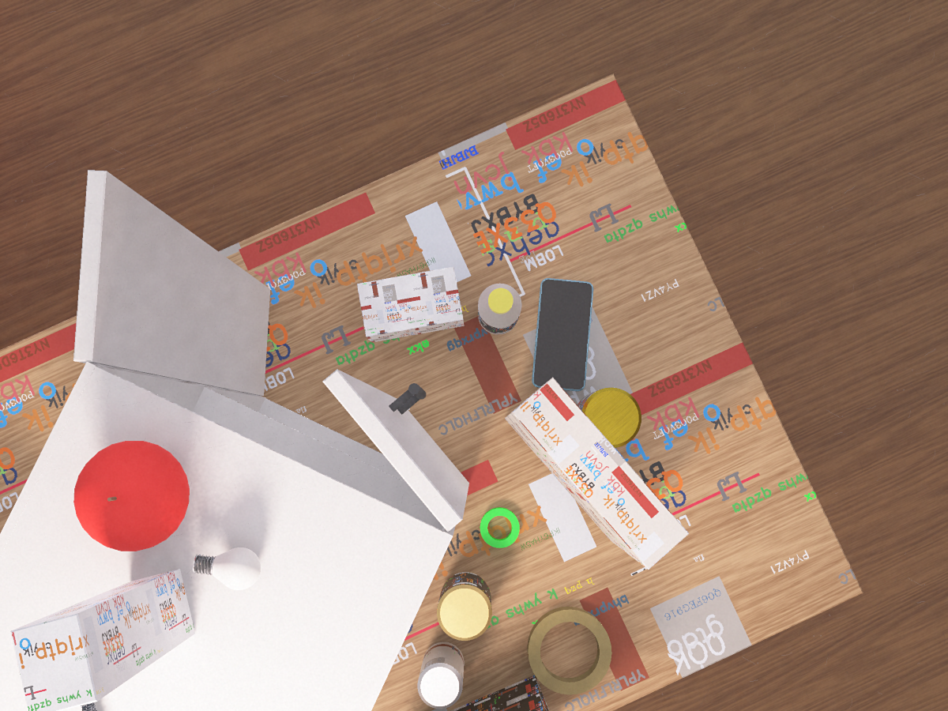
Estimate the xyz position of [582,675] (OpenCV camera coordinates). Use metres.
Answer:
(0.140, 0.414, 1.332)

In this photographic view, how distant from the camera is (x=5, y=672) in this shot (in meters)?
0.739

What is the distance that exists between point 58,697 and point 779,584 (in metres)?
1.017

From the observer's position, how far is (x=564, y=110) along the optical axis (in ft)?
4.590

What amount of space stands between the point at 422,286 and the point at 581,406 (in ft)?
0.823

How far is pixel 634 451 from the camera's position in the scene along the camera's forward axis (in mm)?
1362

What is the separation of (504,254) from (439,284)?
4.87 inches

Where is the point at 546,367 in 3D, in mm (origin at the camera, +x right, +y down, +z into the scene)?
(96, 16, 1363)

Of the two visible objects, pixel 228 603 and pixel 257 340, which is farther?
pixel 257 340

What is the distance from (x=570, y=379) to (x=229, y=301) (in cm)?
46.0

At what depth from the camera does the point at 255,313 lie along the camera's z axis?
1.294 metres

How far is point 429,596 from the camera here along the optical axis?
4.420ft

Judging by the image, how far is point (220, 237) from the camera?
7.099 feet

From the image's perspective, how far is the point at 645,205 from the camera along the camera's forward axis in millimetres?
1388

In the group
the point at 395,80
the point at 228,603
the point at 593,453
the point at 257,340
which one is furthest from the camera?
the point at 395,80

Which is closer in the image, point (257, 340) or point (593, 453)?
point (593, 453)

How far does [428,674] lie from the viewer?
47.56 inches
